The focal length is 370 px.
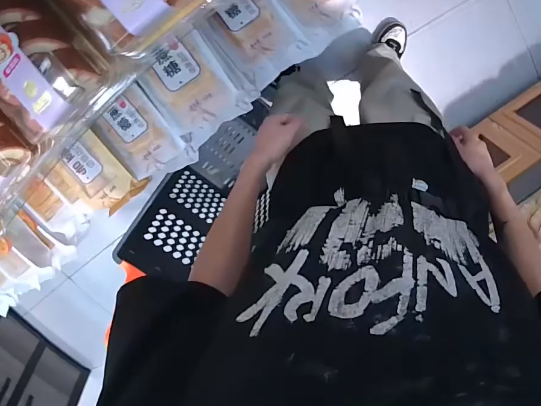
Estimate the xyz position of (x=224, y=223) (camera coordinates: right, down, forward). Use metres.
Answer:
(-0.060, 0.026, 0.476)

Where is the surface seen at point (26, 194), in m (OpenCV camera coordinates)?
(-0.546, -0.024, 0.703)

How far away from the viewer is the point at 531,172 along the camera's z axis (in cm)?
87.6

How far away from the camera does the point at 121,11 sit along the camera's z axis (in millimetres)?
232

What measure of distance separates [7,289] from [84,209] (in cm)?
32.2

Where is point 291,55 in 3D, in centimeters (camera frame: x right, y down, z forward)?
(3.7, -24.3, 57.6)

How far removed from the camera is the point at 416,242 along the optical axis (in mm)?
285

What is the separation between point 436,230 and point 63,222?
28.93 inches

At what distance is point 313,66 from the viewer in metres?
1.167

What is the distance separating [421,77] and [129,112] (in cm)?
102.7

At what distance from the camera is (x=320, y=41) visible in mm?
567

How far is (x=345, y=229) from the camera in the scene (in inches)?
12.93

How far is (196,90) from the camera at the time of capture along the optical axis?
51.5 cm

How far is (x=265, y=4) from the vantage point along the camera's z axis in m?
0.509

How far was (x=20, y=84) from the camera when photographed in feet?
0.837
